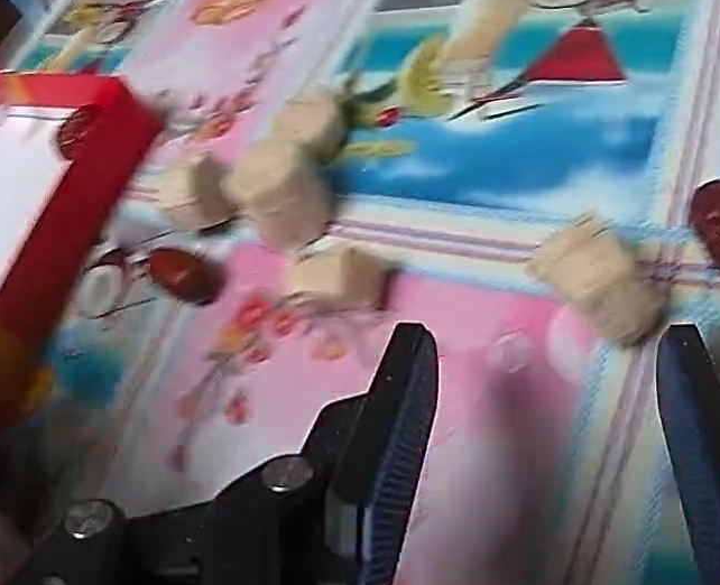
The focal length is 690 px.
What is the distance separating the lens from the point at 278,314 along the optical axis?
196 millimetres

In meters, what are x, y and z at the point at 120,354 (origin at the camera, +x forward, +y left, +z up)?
(0.224, 0.081, -0.023)

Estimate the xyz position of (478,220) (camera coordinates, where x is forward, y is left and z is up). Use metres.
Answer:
(0.178, -0.031, 0.019)

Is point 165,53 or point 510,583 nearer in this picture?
point 510,583

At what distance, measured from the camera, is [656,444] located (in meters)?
0.128

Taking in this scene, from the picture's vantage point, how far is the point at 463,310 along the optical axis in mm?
167

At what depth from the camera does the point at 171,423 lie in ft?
0.647

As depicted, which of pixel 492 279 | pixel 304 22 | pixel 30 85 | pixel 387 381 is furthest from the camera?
pixel 30 85

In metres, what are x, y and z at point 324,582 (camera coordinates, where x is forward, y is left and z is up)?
(0.075, 0.006, -0.033)

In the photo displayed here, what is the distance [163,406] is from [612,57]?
6.65 inches

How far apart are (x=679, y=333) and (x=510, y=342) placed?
0.172 ft

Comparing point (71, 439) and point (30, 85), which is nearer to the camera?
point (71, 439)

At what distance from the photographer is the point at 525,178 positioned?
0.176 meters

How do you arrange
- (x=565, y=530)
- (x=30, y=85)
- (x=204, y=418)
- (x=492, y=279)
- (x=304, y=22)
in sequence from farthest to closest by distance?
(x=30, y=85) > (x=304, y=22) > (x=204, y=418) > (x=492, y=279) > (x=565, y=530)

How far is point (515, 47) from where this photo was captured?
0.203 metres

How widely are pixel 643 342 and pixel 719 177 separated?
0.132ft

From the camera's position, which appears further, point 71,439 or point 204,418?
point 71,439

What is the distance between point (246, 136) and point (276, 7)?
0.081 meters

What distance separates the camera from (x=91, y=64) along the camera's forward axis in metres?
0.370

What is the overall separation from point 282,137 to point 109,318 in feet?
0.315

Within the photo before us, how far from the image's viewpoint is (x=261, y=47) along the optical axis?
27.9 centimetres

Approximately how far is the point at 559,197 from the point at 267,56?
155 millimetres

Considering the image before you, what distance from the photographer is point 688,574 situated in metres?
0.113
